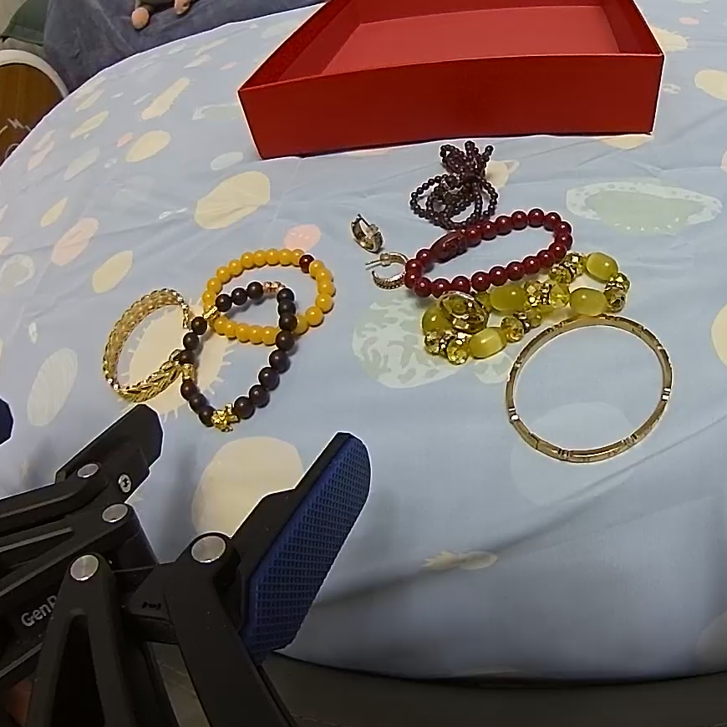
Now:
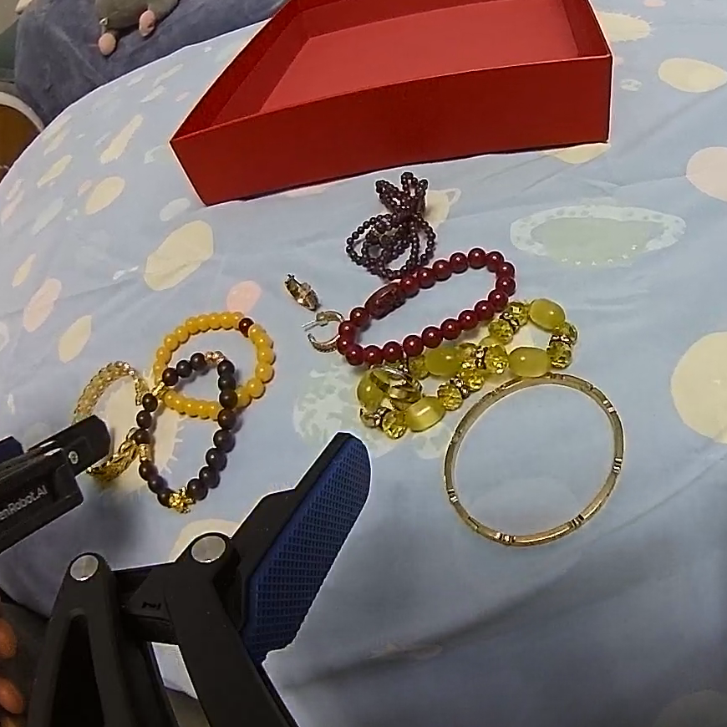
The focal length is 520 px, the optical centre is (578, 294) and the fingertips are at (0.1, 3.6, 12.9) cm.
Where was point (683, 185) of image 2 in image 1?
[719, 174]
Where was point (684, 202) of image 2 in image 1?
[721, 188]
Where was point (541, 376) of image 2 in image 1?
[597, 316]
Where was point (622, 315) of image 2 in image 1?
[669, 273]
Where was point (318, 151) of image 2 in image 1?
[378, 119]
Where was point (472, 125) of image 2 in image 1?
[528, 107]
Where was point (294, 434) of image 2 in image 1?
[353, 358]
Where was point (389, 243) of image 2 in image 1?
[452, 200]
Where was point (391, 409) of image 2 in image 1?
[455, 337]
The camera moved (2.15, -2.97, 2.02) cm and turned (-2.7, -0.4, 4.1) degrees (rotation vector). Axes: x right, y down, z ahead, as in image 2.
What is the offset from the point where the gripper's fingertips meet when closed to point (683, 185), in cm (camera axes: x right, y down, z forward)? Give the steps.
Match in image 1: (719, 174)
Lens distortion: too large to triangulate
Estimated depth ≈ 23.8 cm
Right of the camera = (x − centre x) × depth ÷ focal length = (683 − 578) × 23.8 ÷ 520 = 4.8 cm
Down from the camera = (y − centre y) × depth ÷ focal length = (185 − 294) × 23.8 ÷ 520 = -5.0 cm
From the fingertips = (right, down, depth) − fingertips = (4.8, -5.0, 23.8) − (0.1, 3.6, 12.9) = (4.7, -8.6, 10.9) cm
If I closed now, would that point be between the fingertips? no
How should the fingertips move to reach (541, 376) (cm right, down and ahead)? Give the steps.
Match in image 1: (597, 316)
Lens distortion: small
With the camera's turn undone = (597, 316) rotated by (2.7, 0.4, -4.1) degrees = (601, 290)
Disparity in y = 290 − 376 = -86 px
Pixels from centre = 290 − 294 = -4 px
Depth = (focal length × move down − pixels from centre × move ahead) ÷ disparity = (520 × (-2.97) − (-4) × 2.02) ÷ (-86) = (-1544.4 − (-8.08)) ÷ (-86) = -1536.32 ÷ (-86) = 17.9 cm
Right of the camera = (x − centre x) × depth ÷ focal length = (541 − 578) × 17.9 ÷ 520 = -1.3 cm
Down from the camera = (y − centre y) × depth ÷ focal length = (376 − 294) × 17.9 ÷ 520 = 2.8 cm
From the fingertips = (right, down, depth) − fingertips = (-1.3, 2.8, 17.9) − (0.1, 3.6, 12.9) = (-1.4, -0.8, 5.0) cm
If I closed now, would that point be between the fingertips? no
